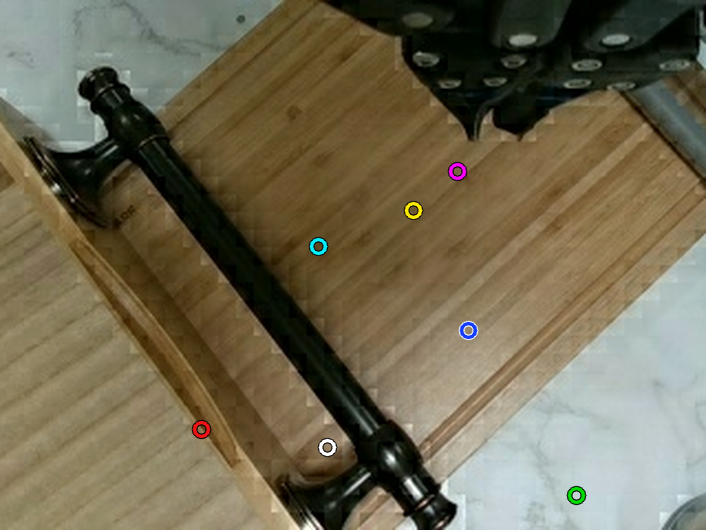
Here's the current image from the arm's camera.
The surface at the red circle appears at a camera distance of 12.7 inches.
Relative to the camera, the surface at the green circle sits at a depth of 15.9 inches.
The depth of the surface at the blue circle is 16.4 inches.
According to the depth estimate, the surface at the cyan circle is 16.9 inches from the camera.
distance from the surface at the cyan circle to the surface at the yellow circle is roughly 2.5 inches
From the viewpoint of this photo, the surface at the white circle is 16.0 inches away.
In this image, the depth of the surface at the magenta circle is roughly 17.0 inches.
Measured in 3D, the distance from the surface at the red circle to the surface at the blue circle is 6.8 inches.
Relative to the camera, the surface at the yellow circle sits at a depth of 16.9 inches.
